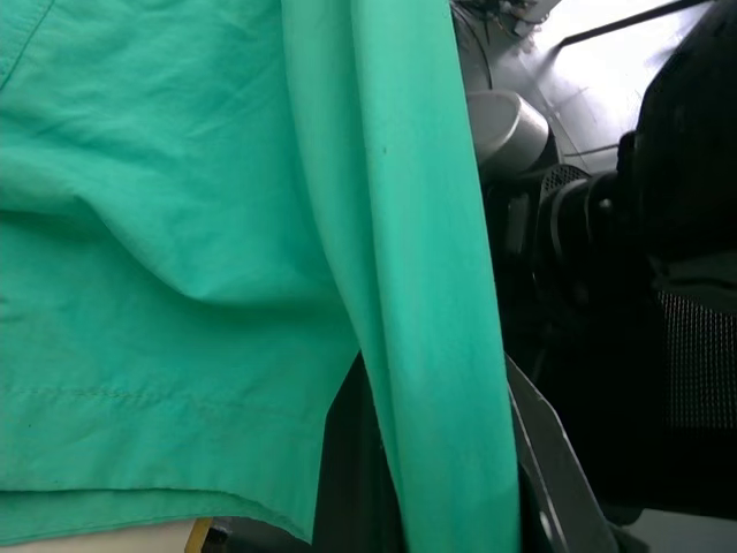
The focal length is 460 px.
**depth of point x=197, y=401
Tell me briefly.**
About 0.104 m.

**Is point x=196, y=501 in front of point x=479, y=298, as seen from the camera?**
no

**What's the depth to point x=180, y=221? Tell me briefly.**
Roughly 0.112 m.

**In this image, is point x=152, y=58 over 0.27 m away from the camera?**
no

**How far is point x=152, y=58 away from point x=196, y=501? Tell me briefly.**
Estimated: 0.124 m.

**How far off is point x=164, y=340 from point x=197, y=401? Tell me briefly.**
I'd say 0.017 m.

